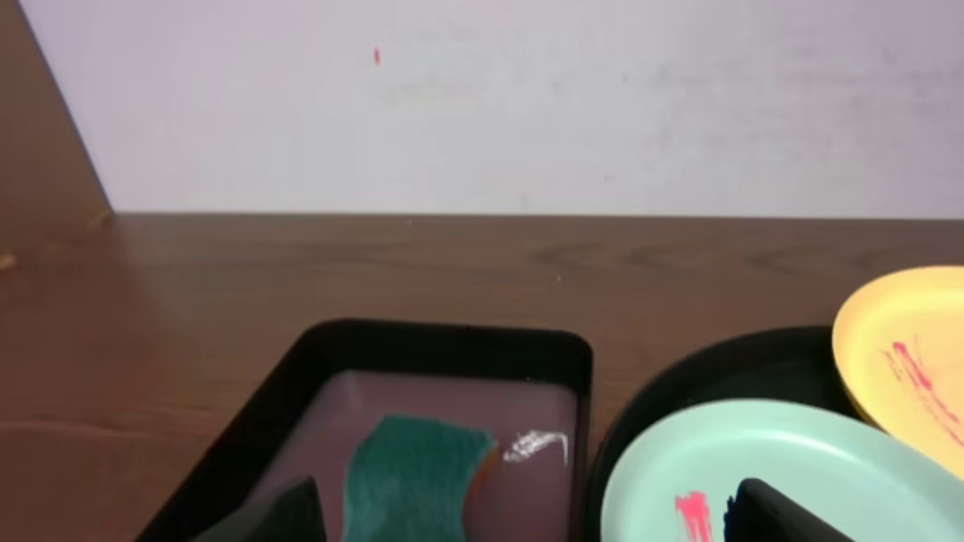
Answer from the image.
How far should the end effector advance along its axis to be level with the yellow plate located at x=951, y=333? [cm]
24.4 cm
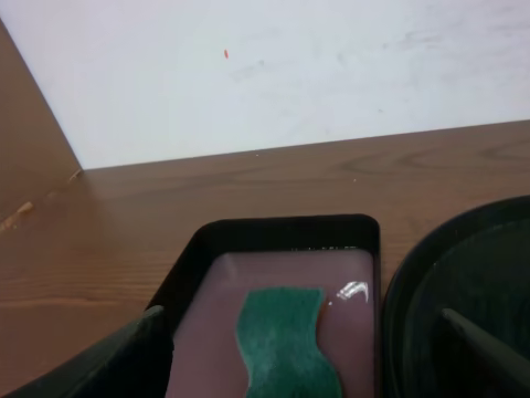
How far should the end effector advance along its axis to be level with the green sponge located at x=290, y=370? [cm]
9.0 cm
